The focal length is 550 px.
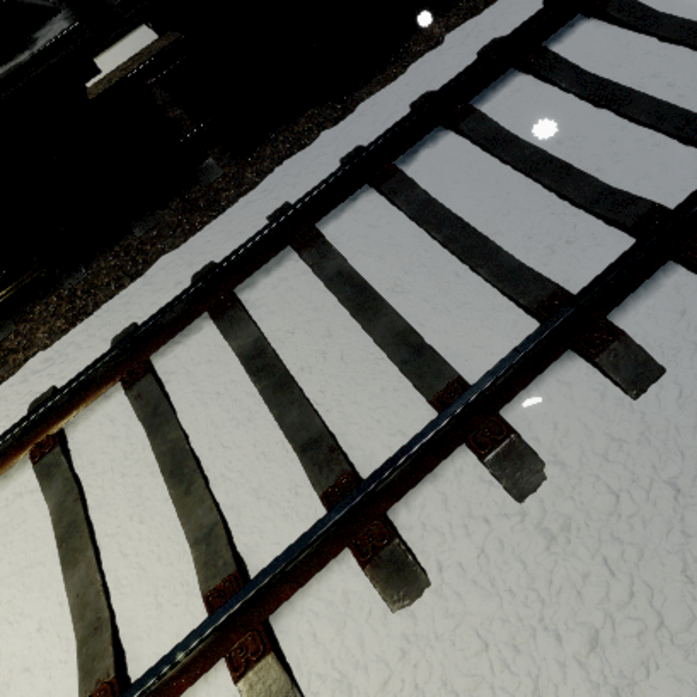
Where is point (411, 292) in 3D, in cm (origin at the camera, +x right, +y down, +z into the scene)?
(43, -38, 353)

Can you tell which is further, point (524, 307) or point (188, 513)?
point (188, 513)

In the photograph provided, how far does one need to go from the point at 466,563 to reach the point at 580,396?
3.23ft

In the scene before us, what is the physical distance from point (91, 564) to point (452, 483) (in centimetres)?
223

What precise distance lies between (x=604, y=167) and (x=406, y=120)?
1478 mm

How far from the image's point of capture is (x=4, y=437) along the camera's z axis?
405cm

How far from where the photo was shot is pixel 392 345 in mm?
3312

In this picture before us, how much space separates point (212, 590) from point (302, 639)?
21.4 inches

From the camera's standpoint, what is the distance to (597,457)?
2508mm

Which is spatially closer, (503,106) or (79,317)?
(503,106)

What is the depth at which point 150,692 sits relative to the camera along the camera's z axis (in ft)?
9.08

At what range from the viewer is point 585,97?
364cm

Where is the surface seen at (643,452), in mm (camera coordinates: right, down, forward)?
(1398, 488, 2444)

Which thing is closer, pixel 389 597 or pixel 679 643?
pixel 679 643

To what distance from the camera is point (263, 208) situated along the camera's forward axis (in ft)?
15.5

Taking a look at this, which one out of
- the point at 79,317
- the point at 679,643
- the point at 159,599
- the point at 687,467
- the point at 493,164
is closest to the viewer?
the point at 679,643

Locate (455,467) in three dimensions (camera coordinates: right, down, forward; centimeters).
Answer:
(56, 60, 277)

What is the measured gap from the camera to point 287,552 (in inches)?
106

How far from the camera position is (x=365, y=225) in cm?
395

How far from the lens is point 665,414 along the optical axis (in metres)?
2.47

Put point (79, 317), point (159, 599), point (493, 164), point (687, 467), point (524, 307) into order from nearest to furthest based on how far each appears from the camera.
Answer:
point (687, 467)
point (524, 307)
point (159, 599)
point (493, 164)
point (79, 317)

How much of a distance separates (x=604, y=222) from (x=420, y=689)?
104 inches

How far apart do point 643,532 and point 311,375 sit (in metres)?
2.05
